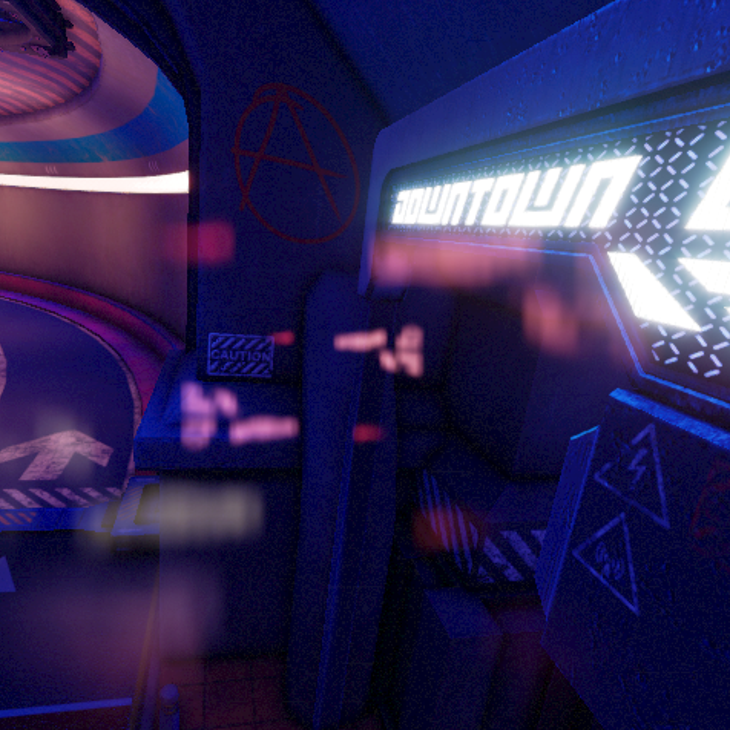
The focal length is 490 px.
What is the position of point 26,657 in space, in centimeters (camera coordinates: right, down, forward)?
(-533, 461, 711)

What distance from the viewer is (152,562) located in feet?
31.5

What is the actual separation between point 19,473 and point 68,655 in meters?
6.71

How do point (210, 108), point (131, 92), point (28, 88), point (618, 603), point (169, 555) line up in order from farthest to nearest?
point (28, 88) → point (131, 92) → point (169, 555) → point (210, 108) → point (618, 603)

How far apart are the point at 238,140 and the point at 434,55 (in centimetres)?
258

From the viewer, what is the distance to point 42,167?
31.2m

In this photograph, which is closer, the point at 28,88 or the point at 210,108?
the point at 210,108

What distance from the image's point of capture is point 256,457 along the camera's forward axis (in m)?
6.42

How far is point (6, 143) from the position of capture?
30709mm

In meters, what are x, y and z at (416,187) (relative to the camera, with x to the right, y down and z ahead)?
(0.25, -0.90, 2.57)

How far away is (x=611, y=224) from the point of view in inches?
52.2

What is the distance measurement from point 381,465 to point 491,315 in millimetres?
2374

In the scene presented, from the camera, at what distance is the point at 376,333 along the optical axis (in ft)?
10.8

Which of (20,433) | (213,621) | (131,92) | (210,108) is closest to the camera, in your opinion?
(210,108)

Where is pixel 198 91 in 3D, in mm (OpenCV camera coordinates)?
(-2742, -4445, 7898)

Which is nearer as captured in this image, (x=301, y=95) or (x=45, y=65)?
(x=301, y=95)

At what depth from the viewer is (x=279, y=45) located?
5835 mm

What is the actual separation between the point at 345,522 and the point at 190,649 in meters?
5.54

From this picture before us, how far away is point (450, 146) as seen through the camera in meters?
2.12

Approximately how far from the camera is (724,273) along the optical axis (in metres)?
1.04

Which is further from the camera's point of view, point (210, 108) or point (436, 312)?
point (436, 312)

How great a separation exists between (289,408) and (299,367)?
0.62m

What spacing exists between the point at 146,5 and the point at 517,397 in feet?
26.1
